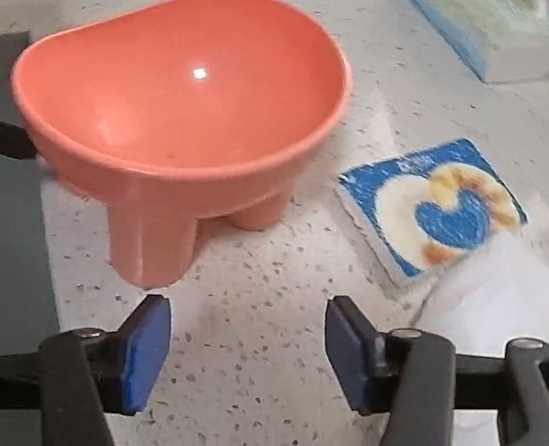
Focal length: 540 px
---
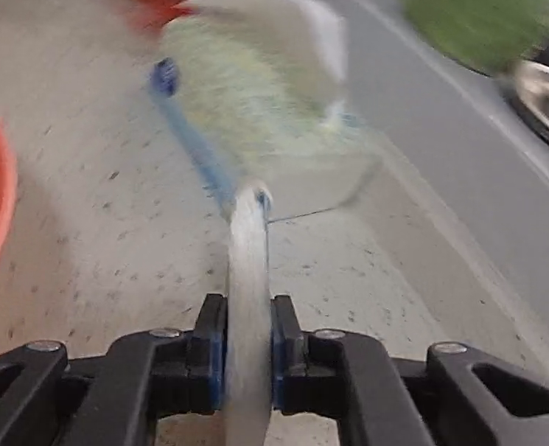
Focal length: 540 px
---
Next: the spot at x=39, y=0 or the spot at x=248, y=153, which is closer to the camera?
spot at x=248, y=153
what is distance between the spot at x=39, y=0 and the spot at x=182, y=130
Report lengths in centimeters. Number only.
16.9
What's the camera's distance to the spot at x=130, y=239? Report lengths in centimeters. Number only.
26.3
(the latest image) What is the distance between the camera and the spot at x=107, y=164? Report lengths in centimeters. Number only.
29.2
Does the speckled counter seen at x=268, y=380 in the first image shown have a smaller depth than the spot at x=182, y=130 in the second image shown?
Yes.
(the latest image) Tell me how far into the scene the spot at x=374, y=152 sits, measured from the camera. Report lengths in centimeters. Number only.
31.3
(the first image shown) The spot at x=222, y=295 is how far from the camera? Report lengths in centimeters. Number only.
24.5
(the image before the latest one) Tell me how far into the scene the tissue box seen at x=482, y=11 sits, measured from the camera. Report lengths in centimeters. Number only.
37.8
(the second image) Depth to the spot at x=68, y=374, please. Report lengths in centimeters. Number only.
8.3
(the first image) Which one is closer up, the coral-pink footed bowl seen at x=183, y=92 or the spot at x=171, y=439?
spot at x=171, y=439
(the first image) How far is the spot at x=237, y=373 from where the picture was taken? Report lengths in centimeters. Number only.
22.3
